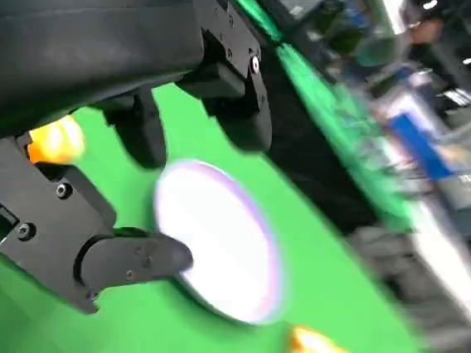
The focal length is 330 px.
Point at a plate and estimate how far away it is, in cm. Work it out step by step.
Location: (218, 238)
Edges: (185, 160), (253, 324)
Size in the image = √((253 - 185)² + (324 - 160)²) = 178 px
Physical size ≈ 19.6 cm
Distance from the camera = focal length × physical size / size in the image = 330 × 19.6 / 178 = 36.3 cm
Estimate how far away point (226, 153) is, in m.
0.536
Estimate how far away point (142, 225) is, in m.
0.315
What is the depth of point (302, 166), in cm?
101.9
